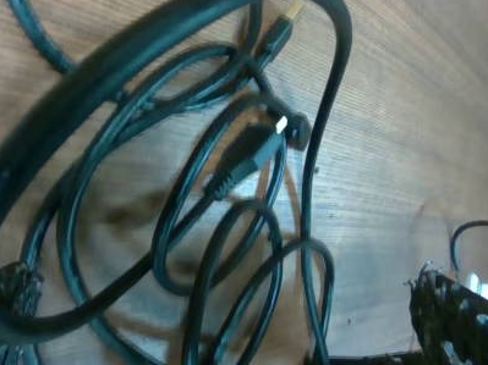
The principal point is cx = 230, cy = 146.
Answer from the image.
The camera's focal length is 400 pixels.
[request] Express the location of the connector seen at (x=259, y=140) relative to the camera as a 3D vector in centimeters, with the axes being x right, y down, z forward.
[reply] [1.4, -0.3, 18.7]
